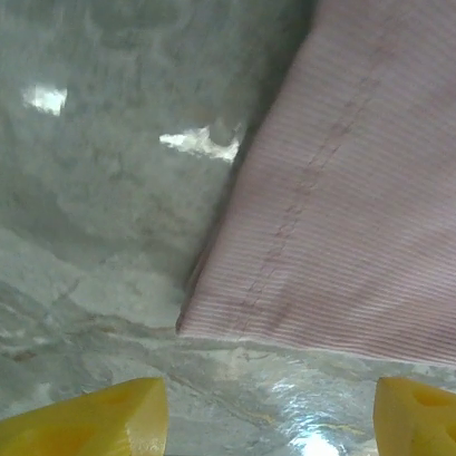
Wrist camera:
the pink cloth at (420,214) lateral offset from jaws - right 3.9 centimetres
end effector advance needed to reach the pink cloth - 3.6 centimetres
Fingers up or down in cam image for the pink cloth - up
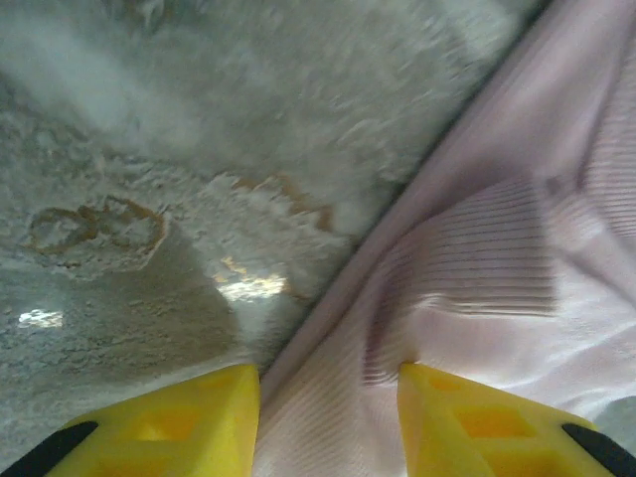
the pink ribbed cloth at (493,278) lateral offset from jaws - right 3.6 centimetres
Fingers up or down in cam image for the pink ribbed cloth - up
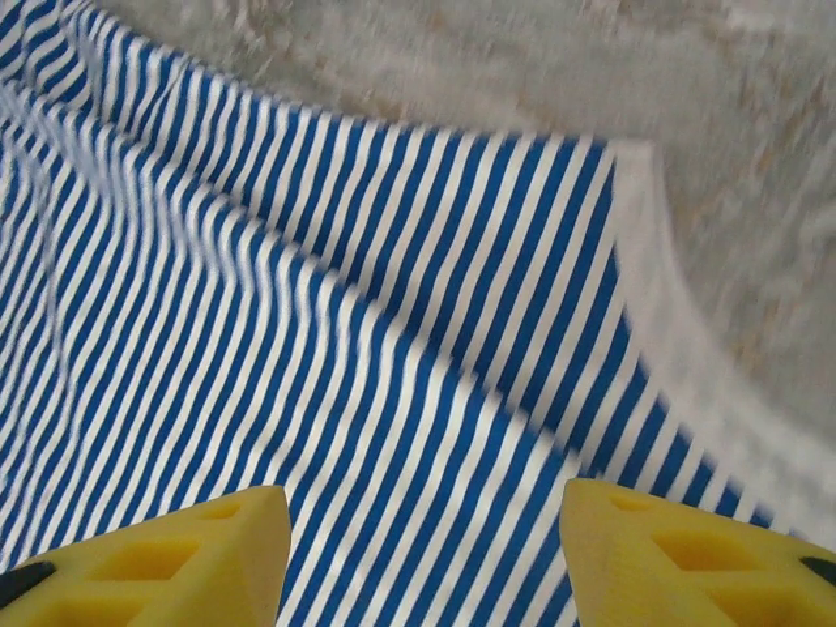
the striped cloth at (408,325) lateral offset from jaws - left 0.5 centimetres
